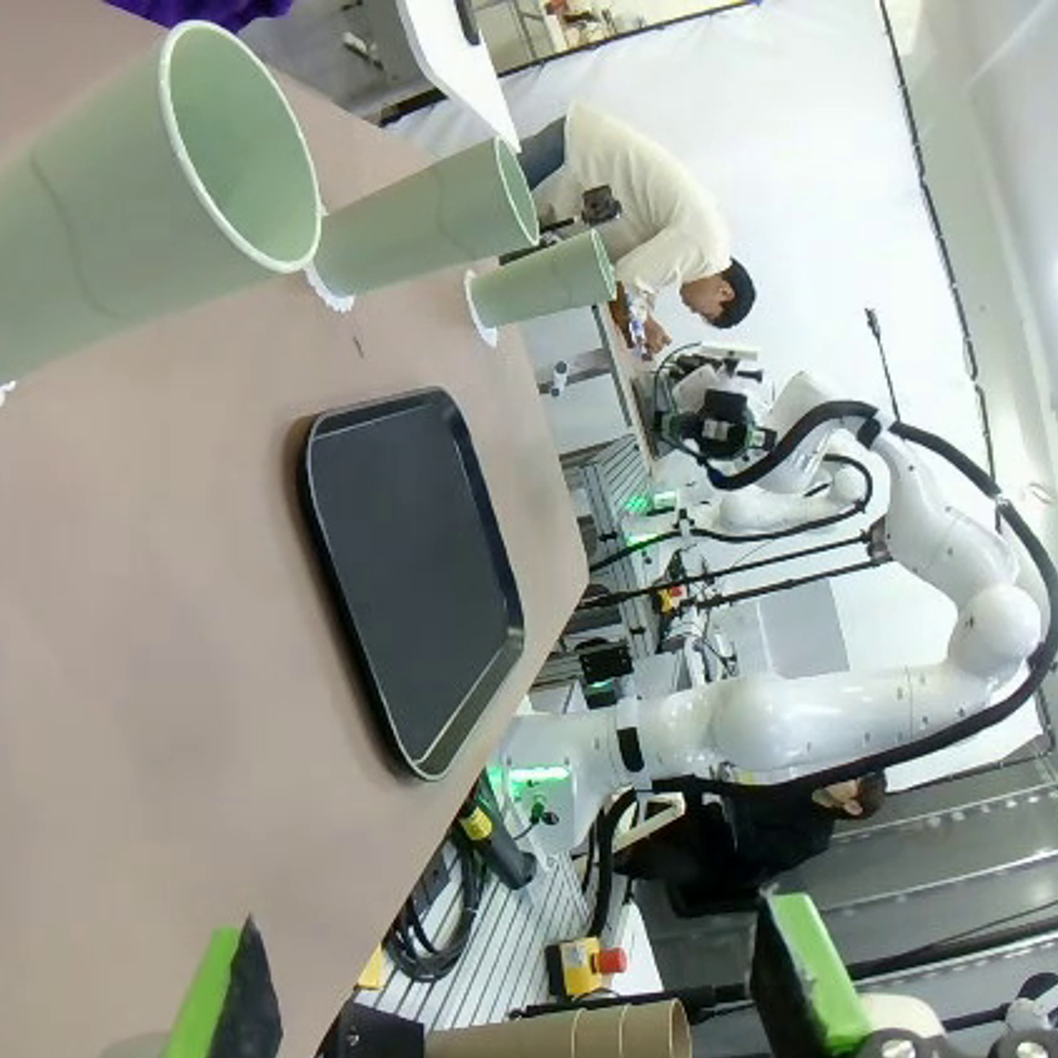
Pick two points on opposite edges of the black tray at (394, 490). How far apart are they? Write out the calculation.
True size ≈ 26.3 cm
Edge pixels: (366, 404), (468, 732)
Size in the image = √((468 − 366)² + (732 − 404)²) = 343 px
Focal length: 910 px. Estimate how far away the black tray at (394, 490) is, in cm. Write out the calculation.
Distance from the camera = focal length × true size ÷ size in the image = 910 × 26.3 ÷ 343 = 69.8 cm
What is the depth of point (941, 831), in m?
4.26
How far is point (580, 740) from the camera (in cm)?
115.6
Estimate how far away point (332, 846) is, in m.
0.50
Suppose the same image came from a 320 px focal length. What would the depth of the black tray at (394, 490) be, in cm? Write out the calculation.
Distance from the camera = focal length × true size ÷ size in the image = 320 × 26.3 ÷ 343 = 24.5 cm
